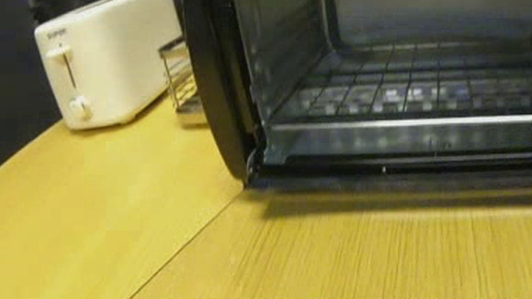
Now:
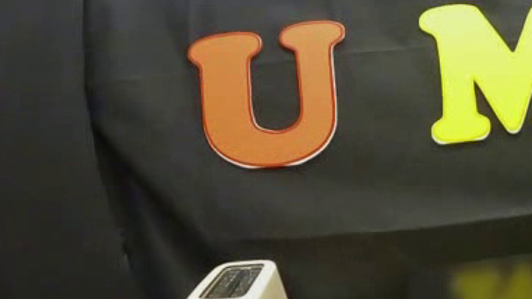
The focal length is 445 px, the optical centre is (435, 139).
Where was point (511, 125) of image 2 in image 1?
out of view
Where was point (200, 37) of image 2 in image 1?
out of view
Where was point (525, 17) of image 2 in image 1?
out of view
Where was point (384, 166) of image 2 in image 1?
out of view
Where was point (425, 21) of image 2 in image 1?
out of view
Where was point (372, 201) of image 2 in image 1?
out of view
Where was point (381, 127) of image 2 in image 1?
out of view
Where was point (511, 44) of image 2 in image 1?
out of view
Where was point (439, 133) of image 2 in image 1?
out of view
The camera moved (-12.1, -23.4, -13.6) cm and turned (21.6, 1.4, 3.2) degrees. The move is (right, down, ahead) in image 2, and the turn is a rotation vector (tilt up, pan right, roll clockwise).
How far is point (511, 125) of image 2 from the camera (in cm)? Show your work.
In image 1: out of view, so can't triangulate
Depth: about 77.2 cm
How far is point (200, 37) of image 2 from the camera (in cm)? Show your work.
In image 1: out of view, so can't triangulate
Depth: about 73.0 cm
